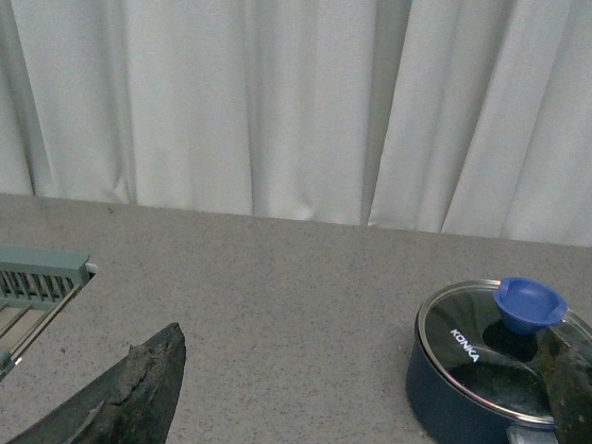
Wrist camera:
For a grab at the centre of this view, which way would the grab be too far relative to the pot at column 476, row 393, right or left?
Left

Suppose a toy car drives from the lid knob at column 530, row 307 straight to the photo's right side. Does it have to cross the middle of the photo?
No

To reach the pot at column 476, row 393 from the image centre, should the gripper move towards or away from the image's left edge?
Away from

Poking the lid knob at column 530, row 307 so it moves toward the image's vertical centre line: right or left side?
Right

